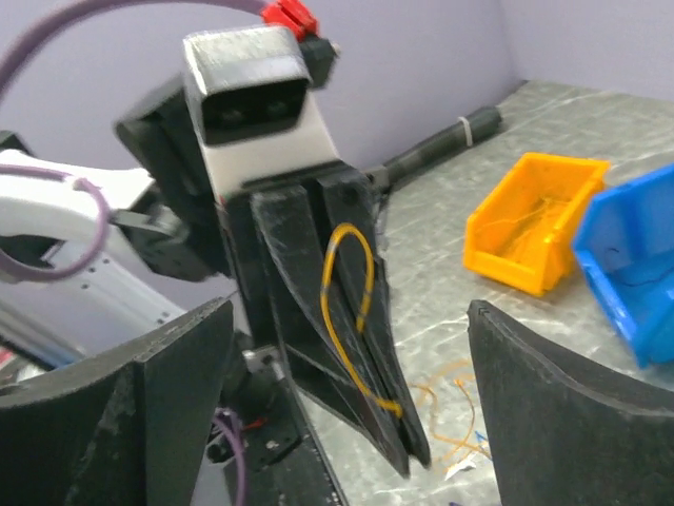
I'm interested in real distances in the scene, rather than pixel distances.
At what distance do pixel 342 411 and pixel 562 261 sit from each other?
0.419 metres

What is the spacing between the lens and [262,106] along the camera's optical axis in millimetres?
177

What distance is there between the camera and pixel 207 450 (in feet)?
2.106

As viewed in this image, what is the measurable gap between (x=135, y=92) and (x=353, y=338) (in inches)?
25.85

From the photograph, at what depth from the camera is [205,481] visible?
2.034ft

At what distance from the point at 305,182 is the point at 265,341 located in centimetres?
8.2

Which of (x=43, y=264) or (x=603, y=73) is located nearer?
(x=43, y=264)

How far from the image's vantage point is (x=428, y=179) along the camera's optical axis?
2.762 ft

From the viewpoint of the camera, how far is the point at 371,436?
0.631 ft

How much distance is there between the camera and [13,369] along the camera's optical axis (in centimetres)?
119.1

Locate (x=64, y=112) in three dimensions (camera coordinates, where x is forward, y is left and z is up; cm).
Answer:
(67.5, 38.9, 20.1)

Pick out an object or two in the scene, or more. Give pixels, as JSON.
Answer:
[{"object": "looped yellow cable", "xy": [332, 327]}]

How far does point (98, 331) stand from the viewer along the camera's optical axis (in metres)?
0.834

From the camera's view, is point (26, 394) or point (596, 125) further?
point (596, 125)

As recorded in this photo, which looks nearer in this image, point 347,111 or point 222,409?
point 222,409

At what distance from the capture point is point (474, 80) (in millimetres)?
910

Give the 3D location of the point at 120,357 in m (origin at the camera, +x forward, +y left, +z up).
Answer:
(0.095, 0.044, -0.021)

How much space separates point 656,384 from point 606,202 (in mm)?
183
